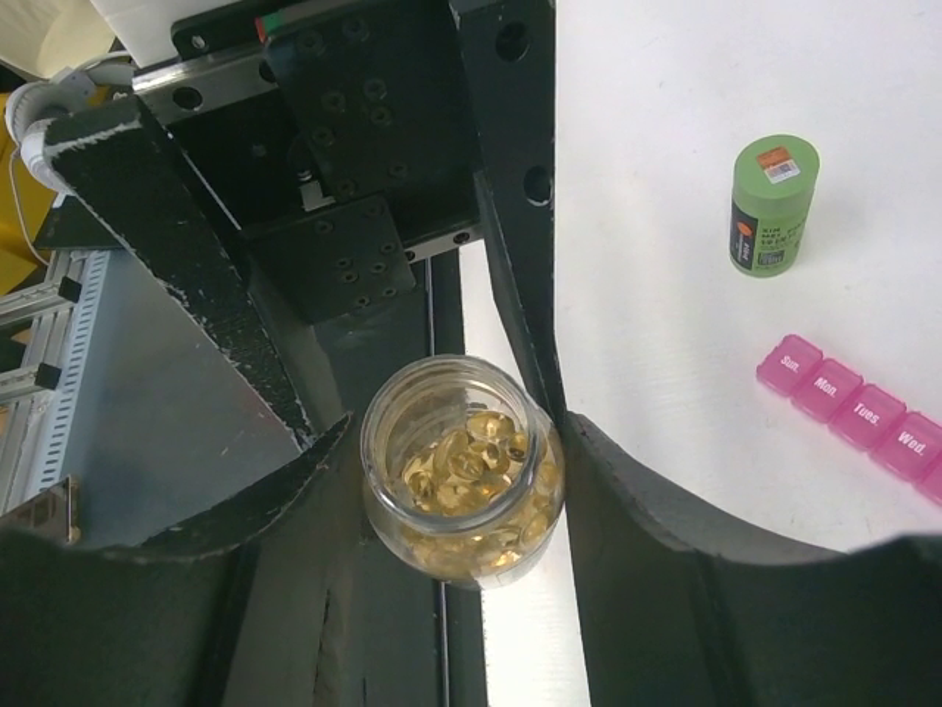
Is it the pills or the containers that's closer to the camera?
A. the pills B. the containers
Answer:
A.
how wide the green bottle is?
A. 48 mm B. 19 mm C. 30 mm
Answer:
A.
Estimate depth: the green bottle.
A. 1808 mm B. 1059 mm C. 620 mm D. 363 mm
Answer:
D.
